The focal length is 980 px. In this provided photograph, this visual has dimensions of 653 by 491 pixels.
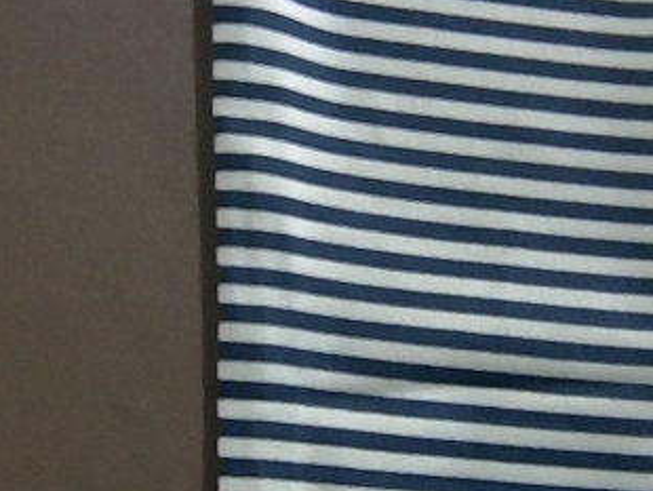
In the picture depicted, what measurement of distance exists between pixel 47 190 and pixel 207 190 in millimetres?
27

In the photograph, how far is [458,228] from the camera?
0.172 m

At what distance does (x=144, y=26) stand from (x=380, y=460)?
8.4 cm

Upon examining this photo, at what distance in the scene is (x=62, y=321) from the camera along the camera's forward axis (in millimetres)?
160

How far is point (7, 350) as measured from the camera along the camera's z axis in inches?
6.22

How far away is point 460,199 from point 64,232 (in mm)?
68

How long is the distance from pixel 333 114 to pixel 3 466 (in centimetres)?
8.2

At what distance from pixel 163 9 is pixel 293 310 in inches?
2.23

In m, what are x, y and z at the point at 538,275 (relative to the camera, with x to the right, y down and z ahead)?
(0.036, 0.005, 0.173)

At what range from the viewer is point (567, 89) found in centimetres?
18.0

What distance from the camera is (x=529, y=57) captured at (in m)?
0.180

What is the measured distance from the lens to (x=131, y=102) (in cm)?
16.7

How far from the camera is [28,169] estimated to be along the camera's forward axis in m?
0.163

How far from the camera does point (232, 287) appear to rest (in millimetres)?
165

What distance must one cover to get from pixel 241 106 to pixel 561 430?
78mm

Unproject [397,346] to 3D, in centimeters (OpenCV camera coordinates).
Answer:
(1.2, 1.7, 16.7)

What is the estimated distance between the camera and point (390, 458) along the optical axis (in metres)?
0.164

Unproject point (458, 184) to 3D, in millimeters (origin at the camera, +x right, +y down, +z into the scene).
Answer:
(23, -10, 174)
